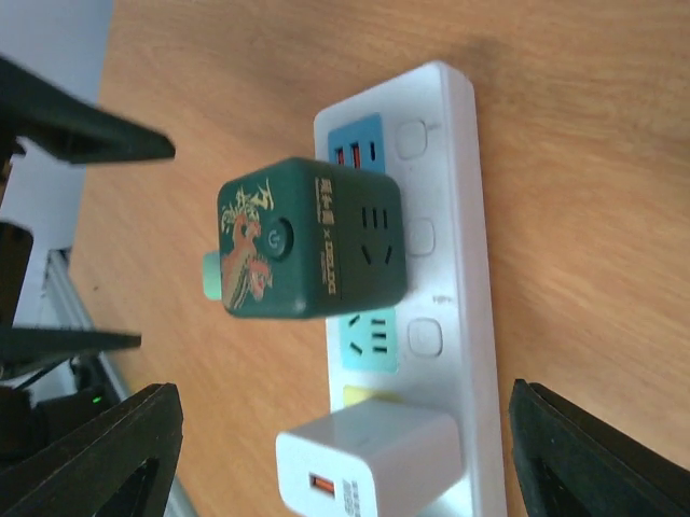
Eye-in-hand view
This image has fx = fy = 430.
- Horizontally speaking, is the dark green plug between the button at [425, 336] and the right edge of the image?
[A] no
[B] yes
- A
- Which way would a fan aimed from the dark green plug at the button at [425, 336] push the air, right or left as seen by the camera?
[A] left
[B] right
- B
